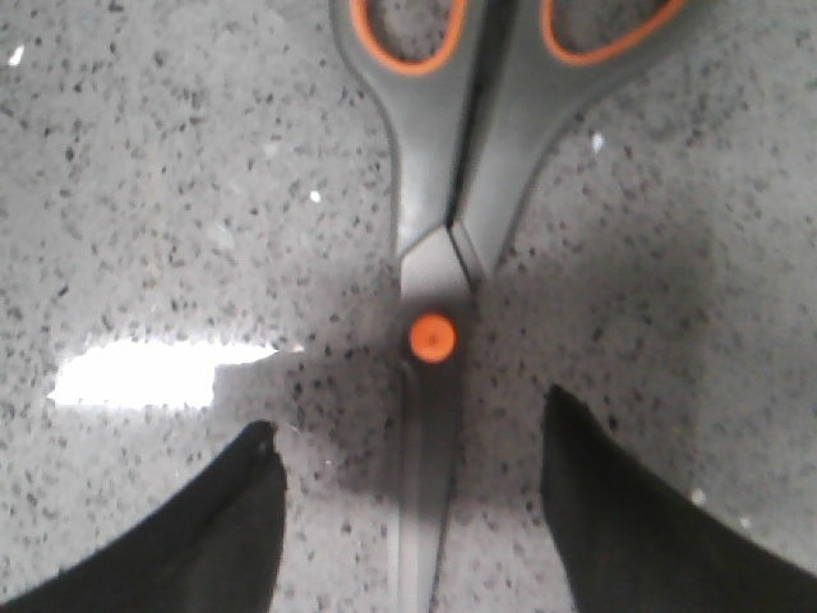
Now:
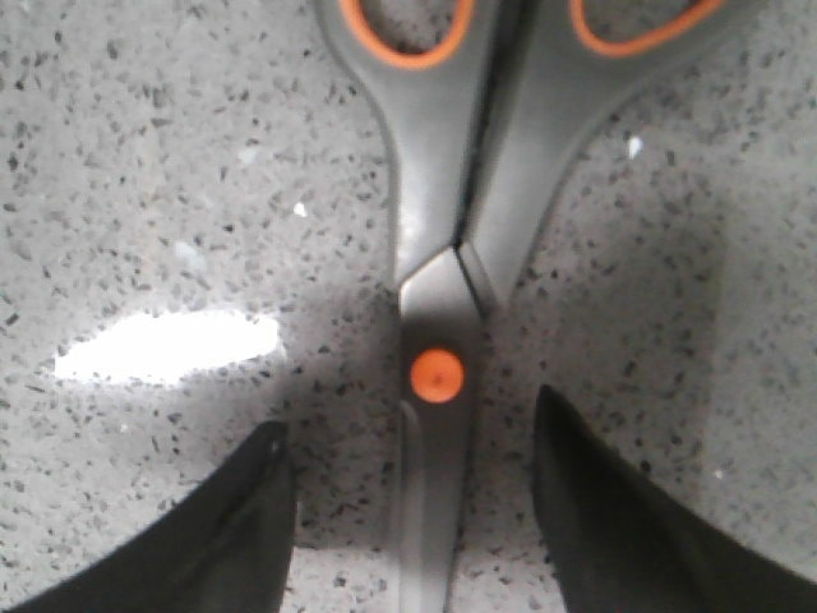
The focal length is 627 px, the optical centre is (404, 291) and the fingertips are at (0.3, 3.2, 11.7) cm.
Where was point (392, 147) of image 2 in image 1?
[394, 141]
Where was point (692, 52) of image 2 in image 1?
[643, 62]
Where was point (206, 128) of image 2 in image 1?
[236, 125]
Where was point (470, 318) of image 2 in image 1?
[461, 289]
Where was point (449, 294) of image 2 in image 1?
[443, 268]
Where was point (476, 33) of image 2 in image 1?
[464, 47]
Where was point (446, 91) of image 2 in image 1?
[439, 94]
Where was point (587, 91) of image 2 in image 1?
[556, 94]
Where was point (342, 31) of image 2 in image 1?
[353, 43]
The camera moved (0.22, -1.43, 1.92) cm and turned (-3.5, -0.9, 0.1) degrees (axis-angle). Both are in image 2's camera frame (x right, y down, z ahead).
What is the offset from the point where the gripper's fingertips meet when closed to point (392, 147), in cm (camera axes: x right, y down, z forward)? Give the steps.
In image 1: (394, 141)
Lens distortion: small
Without the rotation = (394, 141) rotated by (3.5, 0.9, -0.1) degrees = (403, 100)
Parallax in y = 100 - 147 = -47 px
Pixels from centre = 100 - 291 = -191 px
Depth = (focal length * move down - pixels from centre * move ahead) / parallax = (627 * (-1.43) - (-191) * 1.92) / (-47) = (-896.61 - (-366.72)) / (-47) = -529.89 / (-47) = 11.3 cm
Right of the camera = (x - centre x) * depth / focal length = (392 - 404) * 11.3 / 627 = -0.2 cm
Down from the camera = (y - centre y) * depth / focal length = (147 - 291) * 11.3 / 627 = -2.6 cm
Offset = (right, down, depth) - fingertips = (-0.2, -2.6, 11.3) - (0.3, 3.2, 11.7) = (-0.5, -5.8, -0.4) cm
If I closed now, would that point be between the fingertips? no
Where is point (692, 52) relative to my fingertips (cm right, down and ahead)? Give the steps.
In image 1: (643, 62)
Lens distortion: small
Without the rotation = (643, 62) rotated by (3.5, 0.9, -0.1) degrees = (660, 15)
Parallax in y = 15 - 52 = -37 px
Pixels from centre = 15 - 291 = -276 px
Depth = (focal length * move down - pixels from centre * move ahead) / parallax = (627 * (-1.43) - (-276) * 1.92) / (-37) = (-896.61 - (-529.92)) / (-37) = -366.69 / (-37) = 9.9 cm
Right of the camera = (x - centre x) * depth / focal length = (692 - 404) * 9.9 / 627 = 4.5 cm
Down from the camera = (y - centre y) * depth / focal length = (52 - 291) * 9.9 / 627 = -3.8 cm
Offset = (right, down, depth) - fingertips = (4.5, -3.8, 9.9) - (0.3, 3.2, 11.7) = (4.2, -7.0, -1.8) cm
If I closed now, would that point be between the fingertips? no
